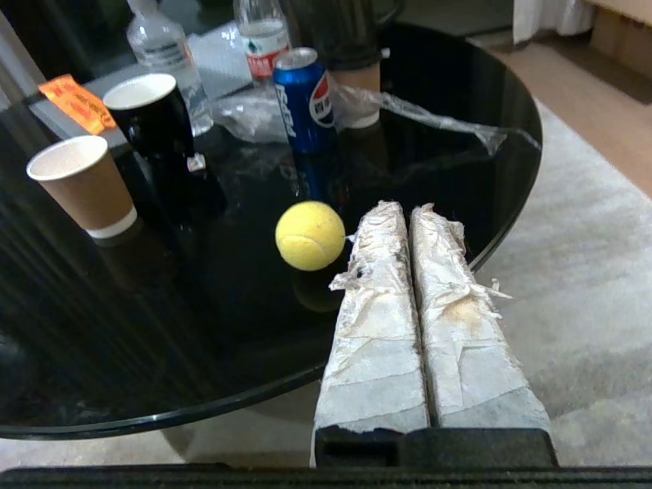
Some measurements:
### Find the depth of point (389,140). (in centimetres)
56.6 centimetres

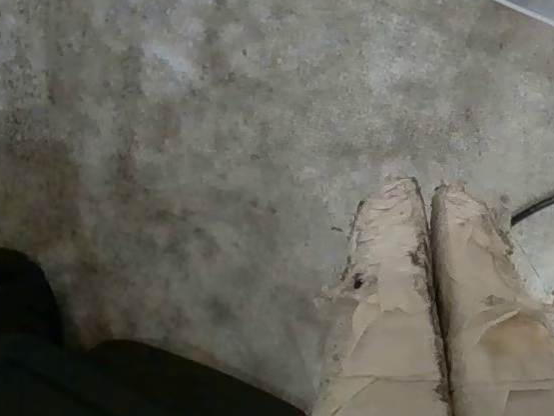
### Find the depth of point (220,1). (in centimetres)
45.5 centimetres

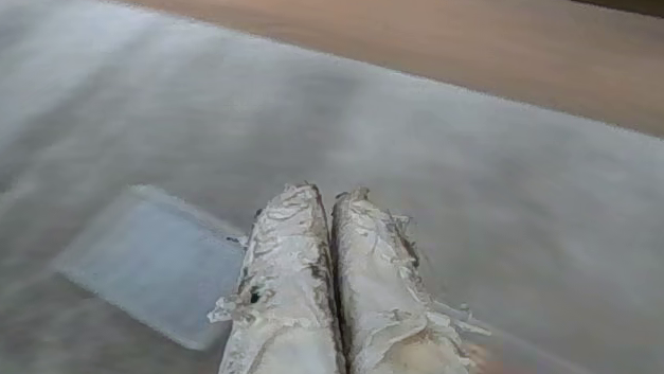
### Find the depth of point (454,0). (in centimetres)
132.7 centimetres

